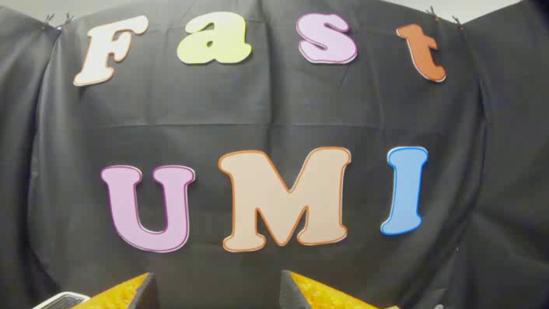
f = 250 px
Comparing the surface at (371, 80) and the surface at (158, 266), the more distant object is the surface at (371, 80).
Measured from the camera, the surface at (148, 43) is 26 inches away.
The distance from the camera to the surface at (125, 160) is 25 inches.
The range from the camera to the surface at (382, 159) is 27 inches.
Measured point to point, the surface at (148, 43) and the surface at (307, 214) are 30 inches apart.
